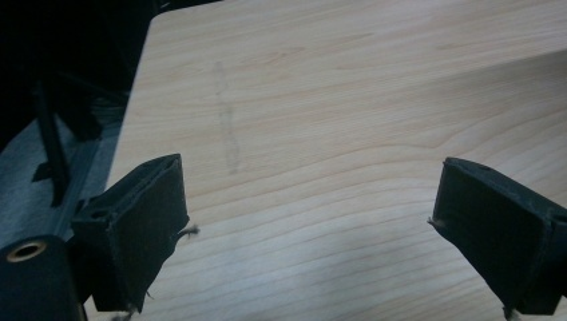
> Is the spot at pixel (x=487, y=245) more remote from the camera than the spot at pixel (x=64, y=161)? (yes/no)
No.
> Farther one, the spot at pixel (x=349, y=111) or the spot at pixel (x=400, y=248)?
The spot at pixel (x=349, y=111).
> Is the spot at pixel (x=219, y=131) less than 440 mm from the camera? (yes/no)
Yes.
